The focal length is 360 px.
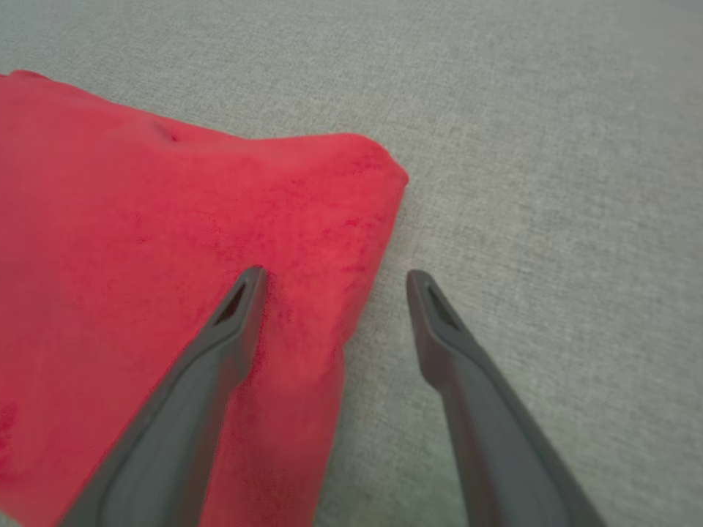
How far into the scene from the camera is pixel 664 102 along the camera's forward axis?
17.0 centimetres

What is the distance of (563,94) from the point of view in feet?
0.570

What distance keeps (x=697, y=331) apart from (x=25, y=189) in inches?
9.52

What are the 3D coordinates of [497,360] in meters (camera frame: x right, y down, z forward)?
(0.047, 0.031, 0.117)

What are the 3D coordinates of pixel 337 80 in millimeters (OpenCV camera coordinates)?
(-7, -95, 184)

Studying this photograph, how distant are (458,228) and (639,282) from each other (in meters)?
0.065

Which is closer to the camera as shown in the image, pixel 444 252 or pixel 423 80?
pixel 444 252

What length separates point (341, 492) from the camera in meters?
0.105

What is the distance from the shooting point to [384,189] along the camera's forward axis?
0.124m

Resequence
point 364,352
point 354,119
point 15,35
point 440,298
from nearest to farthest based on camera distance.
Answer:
point 440,298 < point 364,352 < point 354,119 < point 15,35

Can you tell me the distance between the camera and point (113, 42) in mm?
218

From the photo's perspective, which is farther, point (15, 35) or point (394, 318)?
point (15, 35)

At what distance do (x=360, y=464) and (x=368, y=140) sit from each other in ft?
0.352

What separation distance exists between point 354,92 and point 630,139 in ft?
0.417

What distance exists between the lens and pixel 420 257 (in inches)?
5.28

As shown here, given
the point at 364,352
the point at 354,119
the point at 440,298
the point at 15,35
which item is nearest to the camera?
the point at 440,298

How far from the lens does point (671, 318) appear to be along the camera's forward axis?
0.393 ft

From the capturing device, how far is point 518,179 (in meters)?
0.149

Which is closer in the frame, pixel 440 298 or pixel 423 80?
pixel 440 298

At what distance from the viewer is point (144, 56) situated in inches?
8.12

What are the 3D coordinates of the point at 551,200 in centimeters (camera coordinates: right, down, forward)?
(7.9, -2.5, 14.3)

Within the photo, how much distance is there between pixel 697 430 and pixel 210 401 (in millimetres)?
138

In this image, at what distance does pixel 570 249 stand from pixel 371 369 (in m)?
0.086
